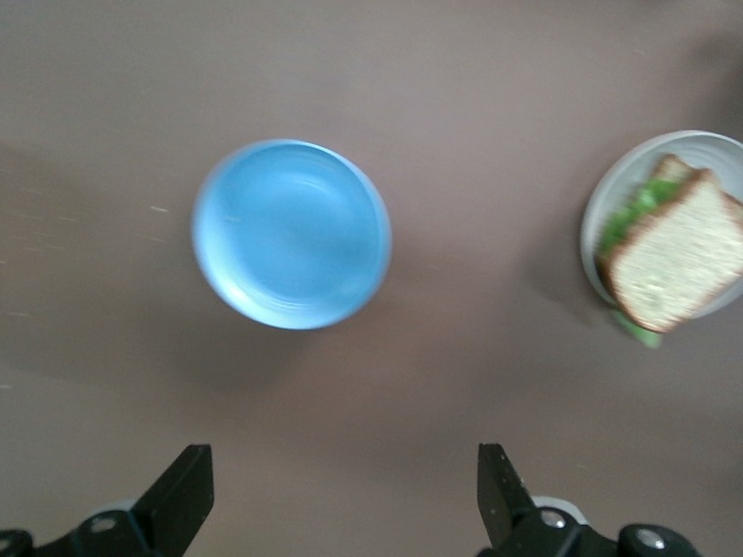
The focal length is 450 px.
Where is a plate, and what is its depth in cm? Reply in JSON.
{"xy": [293, 237], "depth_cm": 48.4}
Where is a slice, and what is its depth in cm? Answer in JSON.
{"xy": [679, 255], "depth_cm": 45.2}
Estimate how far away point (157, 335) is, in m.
0.524
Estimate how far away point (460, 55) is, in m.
0.443
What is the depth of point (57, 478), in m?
0.577
